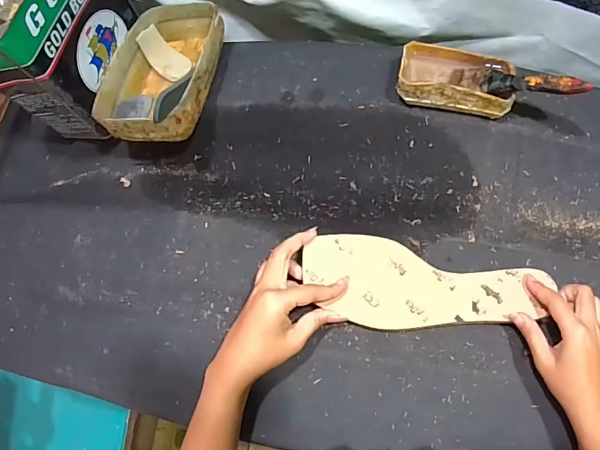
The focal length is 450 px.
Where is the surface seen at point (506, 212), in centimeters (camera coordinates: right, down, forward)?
(22.3, -1.9, 44.8)

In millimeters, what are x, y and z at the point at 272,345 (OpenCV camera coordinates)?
(-24, 99, 360)

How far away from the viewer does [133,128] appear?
458 millimetres

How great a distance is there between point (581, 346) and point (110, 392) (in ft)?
1.537

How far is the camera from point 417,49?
46.6cm

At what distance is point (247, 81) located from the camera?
52.1 cm

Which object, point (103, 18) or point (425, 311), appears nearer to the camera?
point (425, 311)

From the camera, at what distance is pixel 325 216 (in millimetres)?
460

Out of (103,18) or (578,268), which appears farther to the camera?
(103,18)

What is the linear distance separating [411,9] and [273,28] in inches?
12.93

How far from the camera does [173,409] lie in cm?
41.1

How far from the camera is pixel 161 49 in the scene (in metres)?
0.534

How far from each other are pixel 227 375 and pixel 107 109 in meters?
0.344

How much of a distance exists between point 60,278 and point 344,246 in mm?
347

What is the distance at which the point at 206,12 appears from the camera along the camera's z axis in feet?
1.617

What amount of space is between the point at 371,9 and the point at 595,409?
63.8 cm

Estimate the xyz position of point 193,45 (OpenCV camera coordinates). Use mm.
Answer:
(-144, -236, 539)

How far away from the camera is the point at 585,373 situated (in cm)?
29.8

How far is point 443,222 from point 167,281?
29.5 cm

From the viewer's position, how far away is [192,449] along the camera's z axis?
34.4 centimetres
